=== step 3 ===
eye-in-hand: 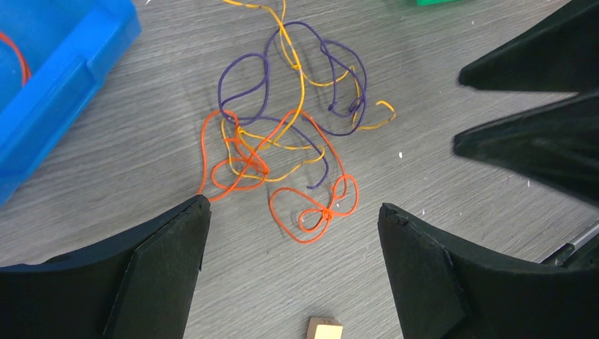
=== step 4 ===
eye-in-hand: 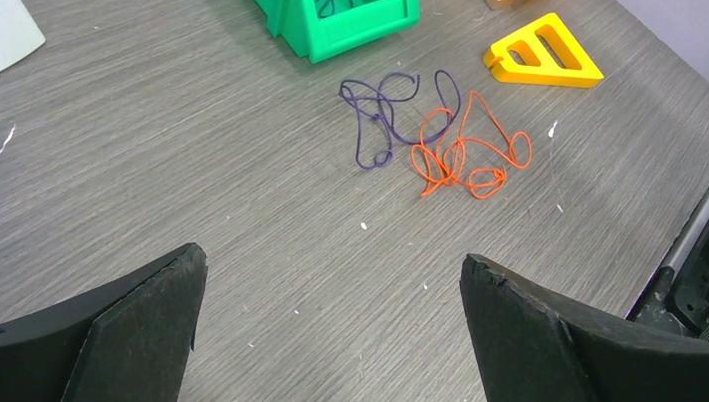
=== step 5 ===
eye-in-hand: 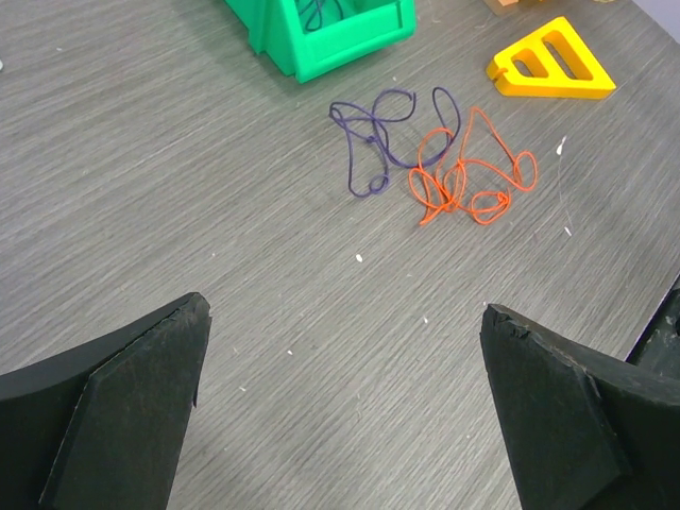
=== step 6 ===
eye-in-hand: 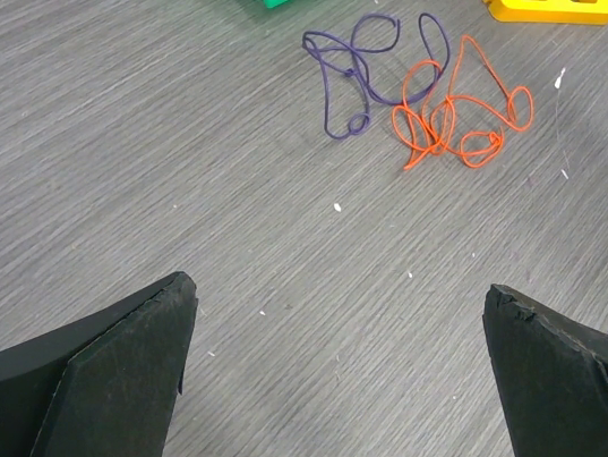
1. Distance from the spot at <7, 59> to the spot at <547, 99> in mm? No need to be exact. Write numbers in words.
three hundred seventy-three millimetres
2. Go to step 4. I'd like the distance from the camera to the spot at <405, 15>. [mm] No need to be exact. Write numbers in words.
three hundred eighty-two millimetres
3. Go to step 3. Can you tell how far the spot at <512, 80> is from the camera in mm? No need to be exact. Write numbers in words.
one hundred eighty millimetres
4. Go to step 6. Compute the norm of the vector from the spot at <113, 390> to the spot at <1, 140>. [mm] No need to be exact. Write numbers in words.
two hundred thirty-one millimetres
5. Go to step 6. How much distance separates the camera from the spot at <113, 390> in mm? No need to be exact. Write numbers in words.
one hundred millimetres
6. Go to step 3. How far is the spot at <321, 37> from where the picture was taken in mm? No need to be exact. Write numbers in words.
two hundred sixty-two millimetres
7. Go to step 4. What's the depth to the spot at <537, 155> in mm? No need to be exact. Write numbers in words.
four hundred four millimetres
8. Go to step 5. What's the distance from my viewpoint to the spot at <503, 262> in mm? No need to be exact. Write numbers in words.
three hundred forty-six millimetres
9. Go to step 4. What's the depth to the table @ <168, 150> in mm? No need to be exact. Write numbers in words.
two hundred ninety-seven millimetres
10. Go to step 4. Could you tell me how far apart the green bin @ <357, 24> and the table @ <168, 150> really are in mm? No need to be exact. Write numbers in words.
one hundred eighty millimetres
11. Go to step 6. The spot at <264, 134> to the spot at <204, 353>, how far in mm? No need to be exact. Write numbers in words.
one hundred thirty-seven millimetres
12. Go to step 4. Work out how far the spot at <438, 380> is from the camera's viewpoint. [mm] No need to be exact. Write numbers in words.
two hundred eighty-one millimetres
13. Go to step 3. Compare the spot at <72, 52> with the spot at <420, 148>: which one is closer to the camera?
the spot at <72, 52>
